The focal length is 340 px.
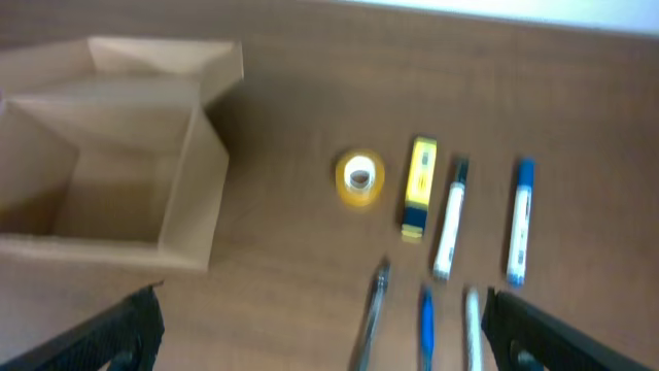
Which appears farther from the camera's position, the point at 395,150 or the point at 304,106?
the point at 304,106

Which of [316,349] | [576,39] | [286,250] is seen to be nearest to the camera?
[316,349]

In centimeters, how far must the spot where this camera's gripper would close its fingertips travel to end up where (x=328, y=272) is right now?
25.4

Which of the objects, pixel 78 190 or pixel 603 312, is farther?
pixel 78 190

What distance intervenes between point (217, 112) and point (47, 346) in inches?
15.35

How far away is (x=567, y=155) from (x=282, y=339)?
1.242ft

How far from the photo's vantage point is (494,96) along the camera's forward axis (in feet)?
1.382

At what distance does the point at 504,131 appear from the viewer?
15.80 inches

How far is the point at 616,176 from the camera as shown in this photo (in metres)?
0.375

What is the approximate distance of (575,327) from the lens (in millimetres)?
317

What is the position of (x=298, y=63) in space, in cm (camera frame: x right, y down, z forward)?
(-3.8, -16.3, 45.0)

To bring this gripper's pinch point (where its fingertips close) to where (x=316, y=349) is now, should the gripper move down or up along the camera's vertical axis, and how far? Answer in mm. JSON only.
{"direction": "down", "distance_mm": 122}

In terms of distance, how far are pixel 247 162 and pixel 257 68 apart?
0.140 m

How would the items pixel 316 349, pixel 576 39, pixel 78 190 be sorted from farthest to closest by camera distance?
pixel 576 39 → pixel 78 190 → pixel 316 349

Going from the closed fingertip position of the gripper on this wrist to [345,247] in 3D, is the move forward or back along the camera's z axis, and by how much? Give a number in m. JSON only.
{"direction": "forward", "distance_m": 0.257}

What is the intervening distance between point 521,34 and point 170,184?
0.503m

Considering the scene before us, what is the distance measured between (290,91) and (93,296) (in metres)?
0.318

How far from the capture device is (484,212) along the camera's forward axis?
1.191ft

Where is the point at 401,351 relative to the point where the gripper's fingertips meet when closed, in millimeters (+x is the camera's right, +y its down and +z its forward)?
(70, 123, 218)

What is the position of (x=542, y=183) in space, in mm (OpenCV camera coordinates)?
(243, 0, 374)

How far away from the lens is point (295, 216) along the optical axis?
0.366m

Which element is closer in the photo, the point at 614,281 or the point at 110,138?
the point at 614,281

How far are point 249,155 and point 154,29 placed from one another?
0.859 ft

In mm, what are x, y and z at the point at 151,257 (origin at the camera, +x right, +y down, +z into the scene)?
(-147, 61, 280)

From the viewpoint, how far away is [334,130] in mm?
408

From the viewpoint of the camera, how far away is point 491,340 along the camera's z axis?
0.091 metres

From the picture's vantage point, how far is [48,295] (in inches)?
13.42
